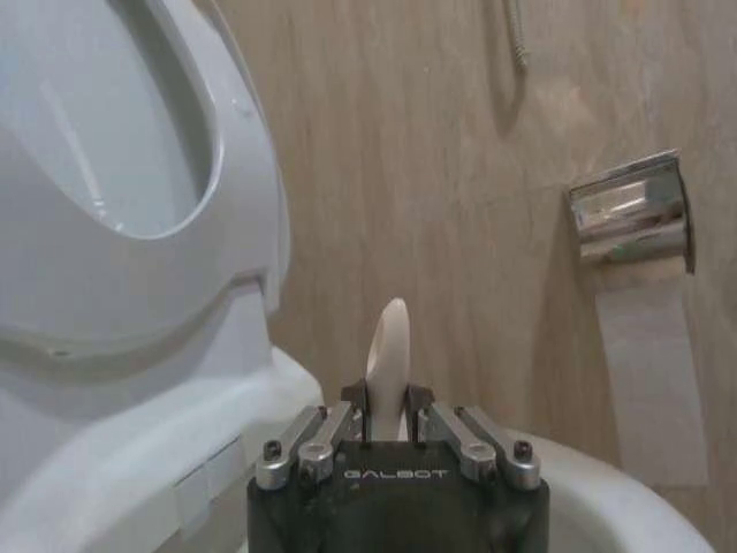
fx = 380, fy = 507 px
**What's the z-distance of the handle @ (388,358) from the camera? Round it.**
19 centimetres

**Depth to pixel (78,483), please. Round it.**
26 centimetres

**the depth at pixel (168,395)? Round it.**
35 centimetres

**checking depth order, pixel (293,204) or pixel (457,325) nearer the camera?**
Pixel (457,325)

